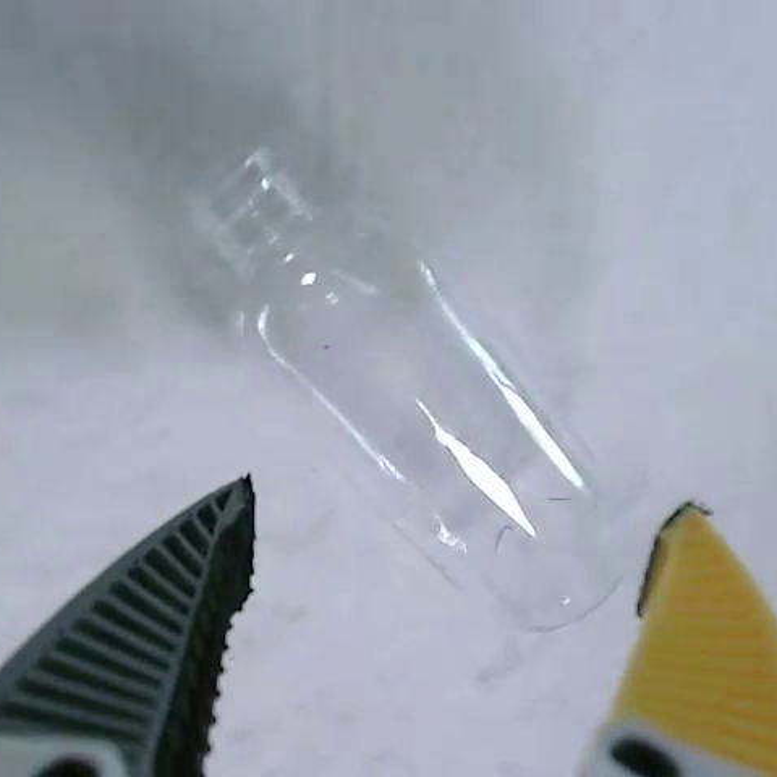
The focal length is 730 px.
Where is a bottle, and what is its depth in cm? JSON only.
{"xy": [335, 298], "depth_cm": 16.2}
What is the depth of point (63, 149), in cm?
13.2
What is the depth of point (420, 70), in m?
0.161
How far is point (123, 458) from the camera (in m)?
0.147
